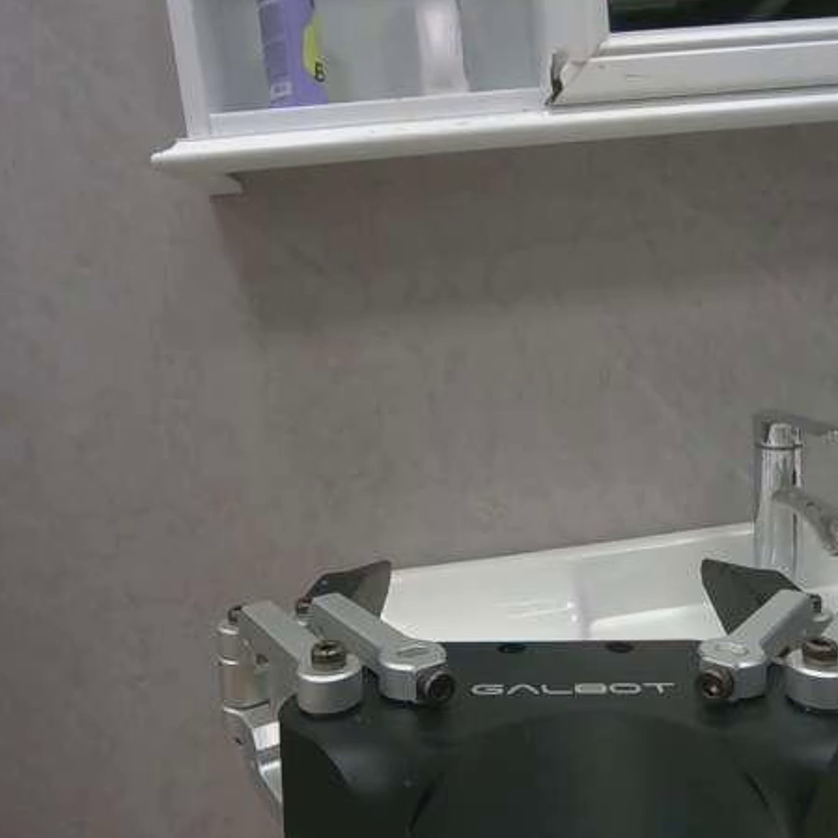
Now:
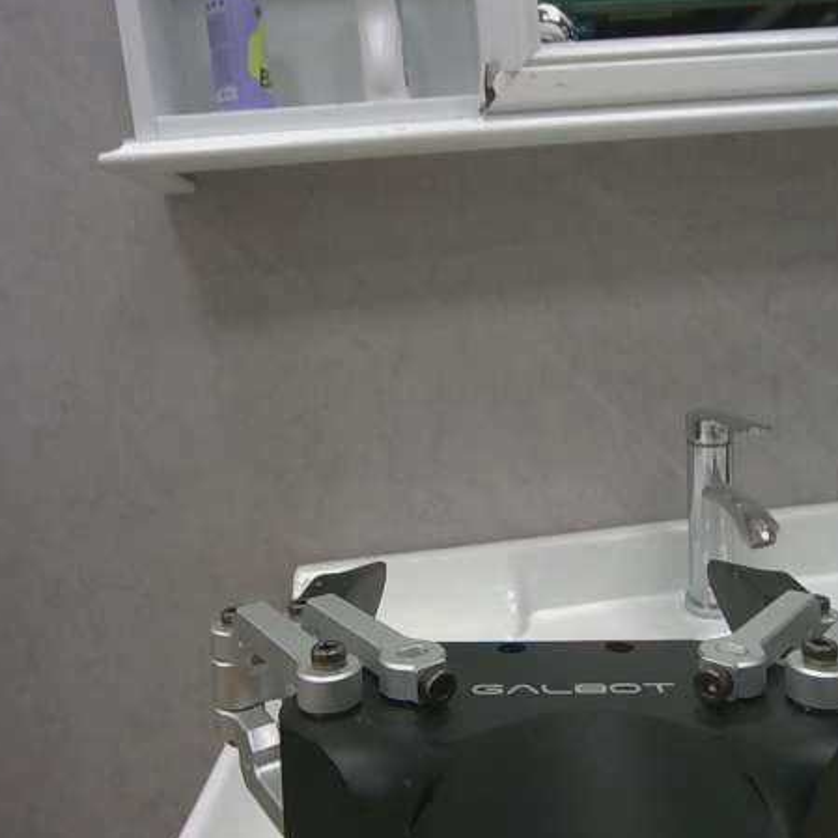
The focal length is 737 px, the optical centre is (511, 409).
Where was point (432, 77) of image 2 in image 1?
[487, 70]
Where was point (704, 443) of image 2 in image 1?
[774, 446]
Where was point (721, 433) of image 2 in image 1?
[793, 436]
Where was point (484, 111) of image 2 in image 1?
[550, 103]
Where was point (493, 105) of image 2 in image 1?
[560, 97]
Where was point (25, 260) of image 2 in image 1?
[67, 264]
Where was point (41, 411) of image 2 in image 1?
[85, 420]
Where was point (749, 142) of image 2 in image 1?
[811, 133]
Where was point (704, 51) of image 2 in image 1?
[777, 38]
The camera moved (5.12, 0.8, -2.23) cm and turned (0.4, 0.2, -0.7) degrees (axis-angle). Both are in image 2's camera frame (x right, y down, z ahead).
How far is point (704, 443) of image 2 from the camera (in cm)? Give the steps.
Same point in image 1: (774, 446)
Lens distortion: small
Corrected for the turn = (774, 446) rotated by (-0.4, -0.2, 0.7) degrees = (771, 454)
Shift in x = 771 − 704 = 67 px
Pixels from centre = 771 − 511 = 260 px
Depth = (focal length × move right − pixels from centre × move ahead) ÷ shift = (737 × 5.12 − 260 × (-2.23)) ÷ 67 = (3773.44 − (-579.8)) ÷ 67 = 4353.24 ÷ 67 = 65.0 cm
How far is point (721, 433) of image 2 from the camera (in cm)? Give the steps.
Same point in image 1: (793, 436)
Lens distortion: small
Corrected for the turn = (793, 436) rotated by (-0.4, -0.2, 0.7) degrees = (790, 445)
Shift in x = 790 − 721 = 69 px
Pixels from centre = 790 − 511 = 279 px
Depth = (focal length × move right − pixels from centre × move ahead) ÷ shift = (737 × 5.12 − 279 × (-2.23)) ÷ 69 = (3773.44 − (-622.17)) ÷ 69 = 4395.61 ÷ 69 = 63.7 cm
